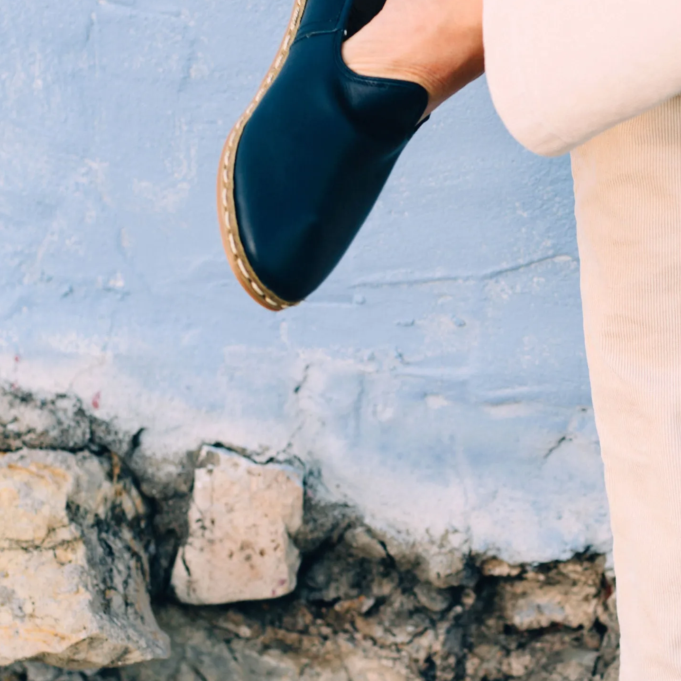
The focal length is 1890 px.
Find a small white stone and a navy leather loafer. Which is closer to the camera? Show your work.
Small white stone: pixel (239, 531), depth ≈ 128.8 cm
Navy leather loafer: pixel (321, 114), depth ≈ 96.2 cm
Comparison: 96.2 < 128.8
Closer to the camera: navy leather loafer
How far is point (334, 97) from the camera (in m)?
0.963
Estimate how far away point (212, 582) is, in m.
1.295
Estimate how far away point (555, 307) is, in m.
1.282
